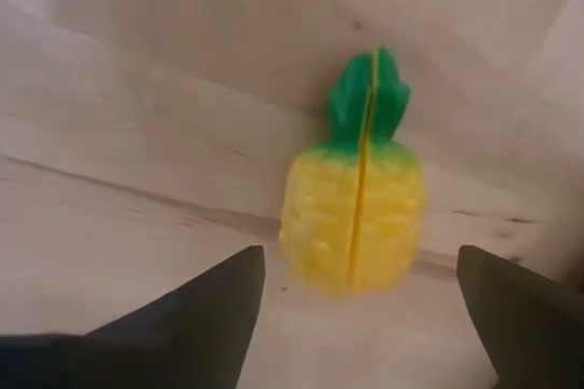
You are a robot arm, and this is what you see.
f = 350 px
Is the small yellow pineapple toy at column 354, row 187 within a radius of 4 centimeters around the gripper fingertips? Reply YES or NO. YES
